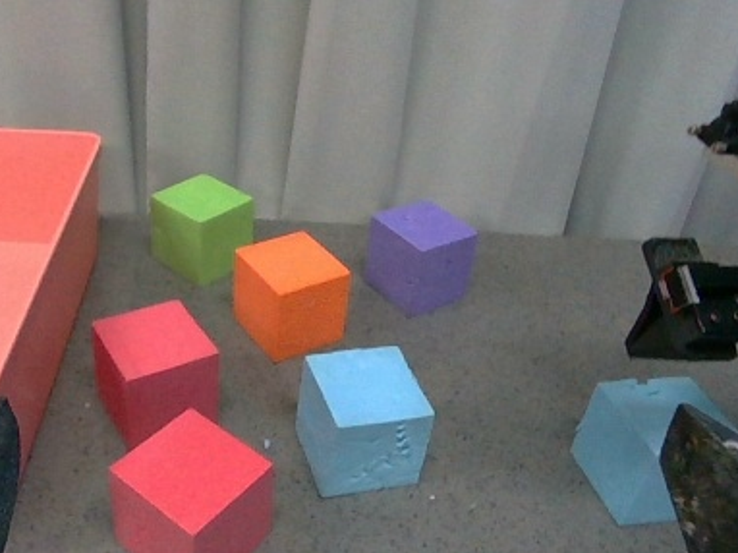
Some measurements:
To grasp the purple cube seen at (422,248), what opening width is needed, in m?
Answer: 0.084 metres
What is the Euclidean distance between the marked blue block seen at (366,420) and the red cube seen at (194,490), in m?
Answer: 0.105 metres
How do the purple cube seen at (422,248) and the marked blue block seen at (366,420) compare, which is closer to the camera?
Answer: the marked blue block
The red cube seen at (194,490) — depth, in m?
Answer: 0.375 metres
